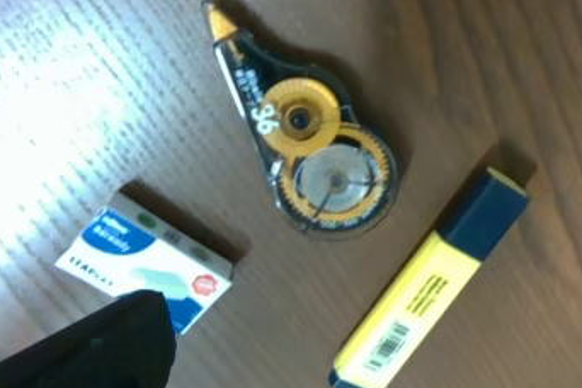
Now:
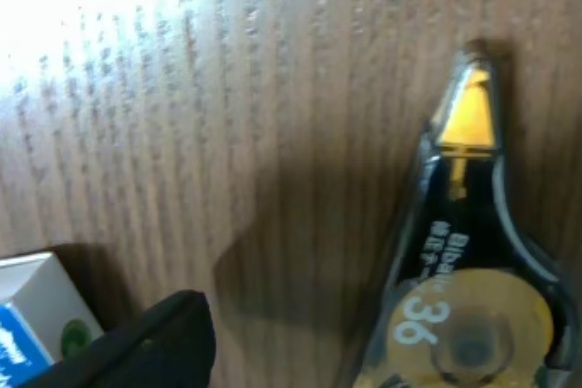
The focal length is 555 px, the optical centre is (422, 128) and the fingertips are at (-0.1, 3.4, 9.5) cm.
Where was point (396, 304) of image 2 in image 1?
[249, 116]
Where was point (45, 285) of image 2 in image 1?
[119, 200]
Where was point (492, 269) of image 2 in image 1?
[276, 78]
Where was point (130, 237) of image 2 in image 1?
[143, 169]
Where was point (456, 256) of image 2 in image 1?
[255, 80]
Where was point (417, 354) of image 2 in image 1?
[277, 135]
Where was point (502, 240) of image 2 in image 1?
[270, 64]
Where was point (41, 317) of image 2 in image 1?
[125, 211]
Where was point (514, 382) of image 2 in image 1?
[332, 126]
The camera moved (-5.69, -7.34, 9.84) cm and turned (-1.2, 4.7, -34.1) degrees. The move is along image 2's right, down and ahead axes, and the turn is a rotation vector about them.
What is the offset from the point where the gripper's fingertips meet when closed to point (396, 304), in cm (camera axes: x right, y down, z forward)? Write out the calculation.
Match in image 1: (249, 116)
Lens distortion: small
Without the rotation = (249, 116) rotated by (1.2, -4.7, 34.1) degrees = (241, -7)
Disparity in y = -7 − 304 = -311 px
Pixels from centre = -7 − 128 = -135 px
Depth = (focal length × move down − pixels from centre × move ahead) / disparity = (555 × (-7.34) − (-135) × 9.84) / (-311) = (-4073.7 − (-1328.4)) / (-311) = -2745.3 / (-311) = 8.8 cm
Right of the camera = (x − centre x) × depth / focal length = (396 − 422) × 8.8 / 555 = -0.4 cm
Down from the camera = (y − centre y) × depth / focal length = (304 − 128) × 8.8 / 555 = 2.8 cm
From the fingertips = (right, down, depth) − fingertips = (-0.4, 2.8, 8.8) − (-0.1, 3.4, 9.5) = (-0.3, -0.6, -0.7) cm
Between the fingers? yes
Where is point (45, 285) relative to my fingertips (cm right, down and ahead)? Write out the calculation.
Match in image 1: (119, 200)
Lens distortion: small
Without the rotation = (119, 200) rotated by (1.2, -4.7, 34.1) degrees = (75, -13)
Disparity in y = -13 − 285 = -298 px
Pixels from centre = -13 − 128 = -141 px
Depth = (focal length × move down − pixels from centre × move ahead) / disparity = (555 × (-7.34) − (-141) × 9.84) / (-298) = (-4073.7 − (-1387.44)) / (-298) = -2686.26 / (-298) = 9.0 cm
Right of the camera = (x − centre x) × depth / focal length = (45 − 422) × 9.0 / 555 = -6.1 cm
Down from the camera = (y − centre y) × depth / focal length = (285 − 128) × 9.0 / 555 = 2.5 cm
From the fingertips = (right, down, depth) − fingertips = (-6.1, 2.5, 9.0) − (-0.1, 3.4, 9.5) = (-6.0, -0.9, -0.5) cm
Between the fingers? no
